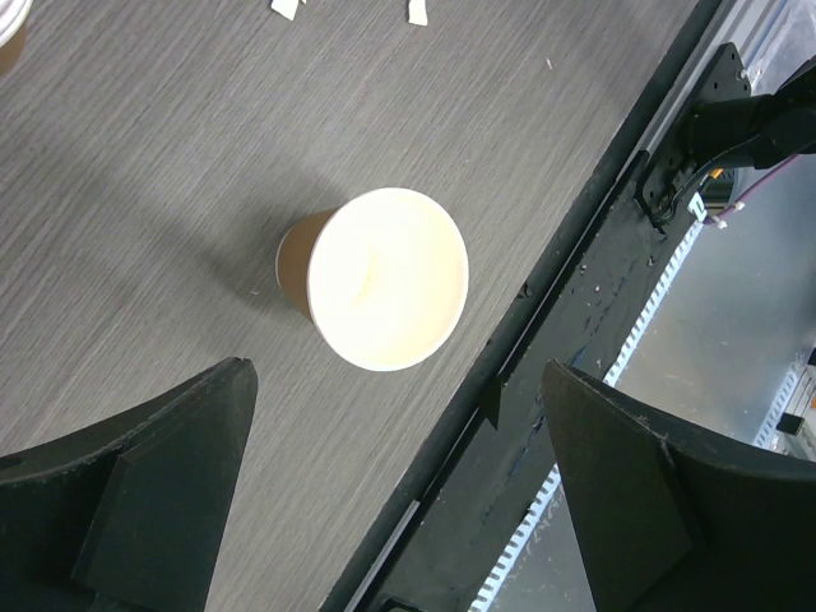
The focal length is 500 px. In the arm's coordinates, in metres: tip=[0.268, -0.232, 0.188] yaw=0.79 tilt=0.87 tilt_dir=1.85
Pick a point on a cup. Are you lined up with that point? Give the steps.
Cup: at (372, 268)
Where the gripper would land if it went straight down: (253, 301)
Offset right in the image ≈ 0.078 m
Offset up in the image ≈ 0.018 m
Image right, in the arm's axes = (cos(yaw), sin(yaw)) = (cos(0.79), sin(0.79)) = (0.704, 0.710)
Image up, in the arm's axes = (-sin(yaw), cos(yaw)) = (-0.710, 0.704)
Move = offset right · image right + offset up · image up = 0.078 · (0.704, 0.710) + 0.018 · (-0.710, 0.704) = (0.042, 0.068) m
New position = tip + move = (0.268, -0.232) + (0.042, 0.068) = (0.310, -0.164) m
Distance to move = √(0.042² + 0.068²) = 0.080 m
Lined up (within 0.02 m)? 0.080 ≥ 0.02, so no
